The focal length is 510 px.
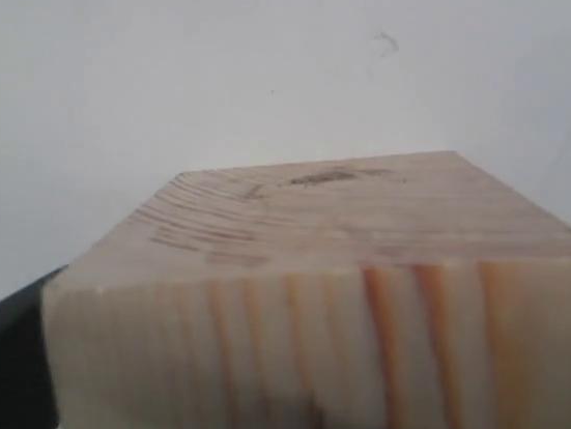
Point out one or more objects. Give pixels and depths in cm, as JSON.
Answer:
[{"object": "cube", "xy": [331, 301], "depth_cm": 7.2}]

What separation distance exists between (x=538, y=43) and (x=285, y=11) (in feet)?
0.22

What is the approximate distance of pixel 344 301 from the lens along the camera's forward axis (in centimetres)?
7.2

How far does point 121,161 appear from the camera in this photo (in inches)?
5.65

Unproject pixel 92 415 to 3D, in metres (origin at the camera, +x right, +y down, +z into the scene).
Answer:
(-0.028, 0.029, 0.078)

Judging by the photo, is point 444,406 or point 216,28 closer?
point 444,406

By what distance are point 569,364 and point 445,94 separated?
0.08 meters

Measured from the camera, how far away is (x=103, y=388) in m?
0.08

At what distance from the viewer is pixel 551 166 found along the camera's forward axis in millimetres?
142

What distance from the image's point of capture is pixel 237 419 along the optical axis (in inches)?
3.07

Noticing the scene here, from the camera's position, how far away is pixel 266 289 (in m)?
0.07

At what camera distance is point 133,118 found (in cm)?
14.0

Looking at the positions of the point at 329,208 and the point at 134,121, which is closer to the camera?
the point at 329,208

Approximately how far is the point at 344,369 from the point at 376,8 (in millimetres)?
96

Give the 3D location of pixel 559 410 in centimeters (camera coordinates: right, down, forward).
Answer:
(4.0, 2.8, 7.6)

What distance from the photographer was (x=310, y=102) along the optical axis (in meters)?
0.14

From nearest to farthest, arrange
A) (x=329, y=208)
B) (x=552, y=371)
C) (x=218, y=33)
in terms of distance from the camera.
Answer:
1. (x=552, y=371)
2. (x=329, y=208)
3. (x=218, y=33)

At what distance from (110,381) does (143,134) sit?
0.08 metres
